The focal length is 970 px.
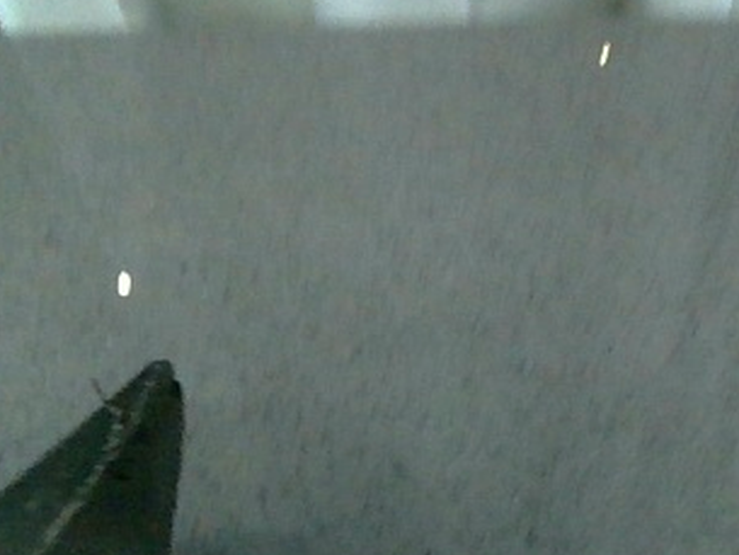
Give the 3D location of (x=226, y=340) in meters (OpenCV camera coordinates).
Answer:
(-0.064, 0.027, 0.447)

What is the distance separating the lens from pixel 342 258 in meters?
0.483

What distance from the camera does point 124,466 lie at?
0.086 m

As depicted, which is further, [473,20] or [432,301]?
[473,20]

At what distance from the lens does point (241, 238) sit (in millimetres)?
499

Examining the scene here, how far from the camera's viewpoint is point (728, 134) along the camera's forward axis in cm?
53.0

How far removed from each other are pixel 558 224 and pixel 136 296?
0.693 feet

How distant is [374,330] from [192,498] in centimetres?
11.0

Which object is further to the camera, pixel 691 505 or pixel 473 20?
pixel 473 20

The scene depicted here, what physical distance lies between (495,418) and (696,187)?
0.191m

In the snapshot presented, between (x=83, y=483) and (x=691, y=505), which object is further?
(x=691, y=505)

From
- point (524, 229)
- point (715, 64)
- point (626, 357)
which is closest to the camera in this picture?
point (626, 357)

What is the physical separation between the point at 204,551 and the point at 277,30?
0.949 ft

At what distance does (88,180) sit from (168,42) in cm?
9.0

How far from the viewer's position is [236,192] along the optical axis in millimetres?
526

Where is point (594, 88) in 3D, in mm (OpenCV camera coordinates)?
(129, -108, 538)

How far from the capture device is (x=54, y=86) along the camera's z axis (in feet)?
1.955

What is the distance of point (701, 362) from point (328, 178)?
221mm

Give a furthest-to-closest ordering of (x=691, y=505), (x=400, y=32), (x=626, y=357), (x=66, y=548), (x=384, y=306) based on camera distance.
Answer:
(x=400, y=32), (x=384, y=306), (x=626, y=357), (x=691, y=505), (x=66, y=548)

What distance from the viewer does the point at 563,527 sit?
0.363 meters

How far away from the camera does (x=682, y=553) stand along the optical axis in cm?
35.1

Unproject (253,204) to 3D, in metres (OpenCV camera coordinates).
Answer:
(-0.061, -0.040, 0.518)

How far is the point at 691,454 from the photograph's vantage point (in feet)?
1.251
